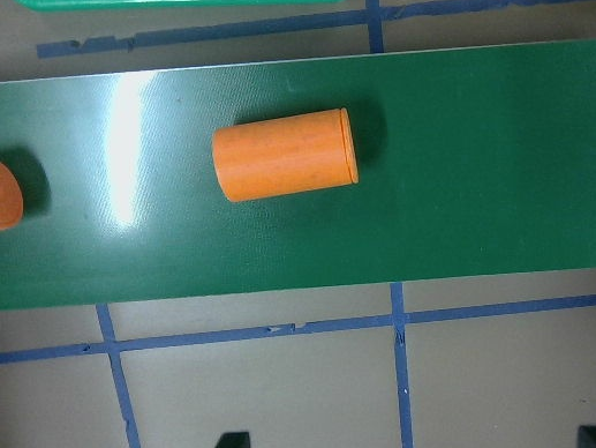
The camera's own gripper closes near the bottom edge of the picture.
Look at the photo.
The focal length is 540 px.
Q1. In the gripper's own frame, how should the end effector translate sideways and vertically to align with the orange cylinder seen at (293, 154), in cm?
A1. left by 5.8 and up by 9.5

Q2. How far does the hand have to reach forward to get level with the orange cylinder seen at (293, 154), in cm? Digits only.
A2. 16.7

